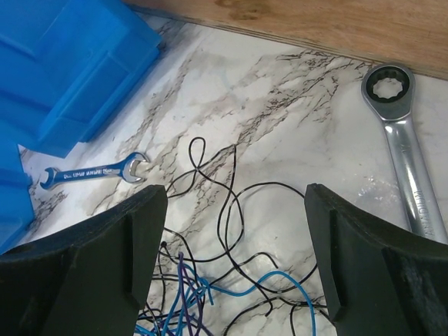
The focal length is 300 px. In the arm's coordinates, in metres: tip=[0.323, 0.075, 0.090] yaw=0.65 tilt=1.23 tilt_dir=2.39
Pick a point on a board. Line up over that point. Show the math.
Board: pixel (307, 5)
Where the gripper would land: (285, 210)
Gap right in the image: about 0.033 m
Gap up in the image: about 0.152 m
Image right, in the arm's axes = (cos(yaw), sin(yaw)) = (cos(0.65), sin(0.65)) = (0.796, 0.605)
Image up, in the arm's axes = (-sin(yaw), cos(yaw)) = (-0.605, 0.796)
Move = gap right * image right + gap up * image up = 0.033 * (0.796, 0.605) + 0.152 * (-0.605, 0.796) = (-0.066, 0.141) m
New position = tip + move = (0.323, 0.075) + (-0.066, 0.141) = (0.257, 0.216) m
Length of the move = sqrt((-0.066)^2 + 0.141^2) = 0.156 m
Lined up before moving (within 0.02 m)? 0.156 >= 0.02, so no
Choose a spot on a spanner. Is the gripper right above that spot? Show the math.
Spanner: pixel (95, 173)
Where the gripper would land: (285, 210)
Gap right in the image: about -0.191 m
Gap up in the image: about 0.048 m
Image right, in the arm's axes = (cos(yaw), sin(yaw)) = (cos(0.65), sin(0.65)) = (0.796, 0.605)
Image up, in the arm's axes = (-sin(yaw), cos(yaw)) = (-0.605, 0.796)
Move = gap right * image right + gap up * image up = -0.191 * (0.796, 0.605) + 0.048 * (-0.605, 0.796) = (-0.181, -0.077) m
New position = tip + move = (0.323, 0.075) + (-0.181, -0.077) = (0.142, -0.002) m
Length of the move = sqrt((-0.181)^2 + (-0.077)^2) = 0.197 m
Lined up (within 0.02 m)? 0.197 >= 0.02, so no
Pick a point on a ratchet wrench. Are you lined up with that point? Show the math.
Ratchet wrench: pixel (403, 151)
Where the gripper would land: (285, 210)
Gap right in the image: about 0.080 m
Gap up in the image: about 0.029 m
Image right, in the arm's axes = (cos(yaw), sin(yaw)) = (cos(0.65), sin(0.65)) = (0.796, 0.605)
Image up, in the arm's axes = (-sin(yaw), cos(yaw)) = (-0.605, 0.796)
Move = gap right * image right + gap up * image up = 0.080 * (0.796, 0.605) + 0.029 * (-0.605, 0.796) = (0.046, 0.071) m
New position = tip + move = (0.323, 0.075) + (0.046, 0.071) = (0.369, 0.146) m
Length of the move = sqrt(0.046^2 + 0.071^2) = 0.085 m
Lined up (within 0.02 m)? 0.085 >= 0.02, so no
